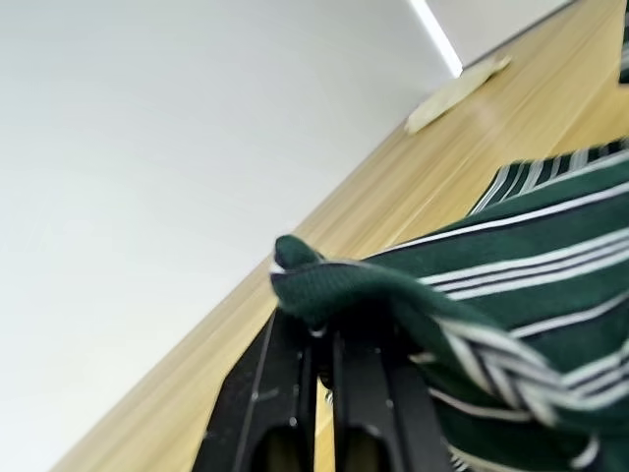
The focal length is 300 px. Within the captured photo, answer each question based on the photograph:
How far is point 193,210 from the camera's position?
2.029ft

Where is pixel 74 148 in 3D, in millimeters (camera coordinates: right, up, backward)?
(-443, 190, -535)

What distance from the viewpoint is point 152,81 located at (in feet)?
1.89

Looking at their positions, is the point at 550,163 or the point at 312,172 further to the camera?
the point at 312,172

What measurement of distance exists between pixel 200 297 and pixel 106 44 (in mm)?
507

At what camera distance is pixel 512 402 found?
73mm

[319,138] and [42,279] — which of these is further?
[319,138]

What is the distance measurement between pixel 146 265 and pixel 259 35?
53.8cm

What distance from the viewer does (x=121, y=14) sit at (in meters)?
0.55

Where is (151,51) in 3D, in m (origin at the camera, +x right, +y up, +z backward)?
(-0.324, 0.390, -0.572)

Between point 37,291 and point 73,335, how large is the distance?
100 mm

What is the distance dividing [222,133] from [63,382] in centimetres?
57.5

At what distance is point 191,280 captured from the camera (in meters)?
0.63

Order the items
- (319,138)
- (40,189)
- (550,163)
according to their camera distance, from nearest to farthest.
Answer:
(550,163)
(40,189)
(319,138)

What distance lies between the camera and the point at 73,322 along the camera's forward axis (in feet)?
1.83

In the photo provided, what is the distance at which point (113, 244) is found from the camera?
0.57 m

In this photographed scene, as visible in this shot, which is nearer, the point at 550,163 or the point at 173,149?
the point at 550,163

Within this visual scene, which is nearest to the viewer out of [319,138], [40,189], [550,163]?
[550,163]

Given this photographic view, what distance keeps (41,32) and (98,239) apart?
0.37 metres

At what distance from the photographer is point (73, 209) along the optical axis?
0.54 m

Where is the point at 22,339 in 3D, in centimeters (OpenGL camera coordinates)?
(-53.6, -15.4, -52.9)

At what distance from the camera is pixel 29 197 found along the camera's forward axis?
516mm

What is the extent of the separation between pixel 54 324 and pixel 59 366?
80 mm
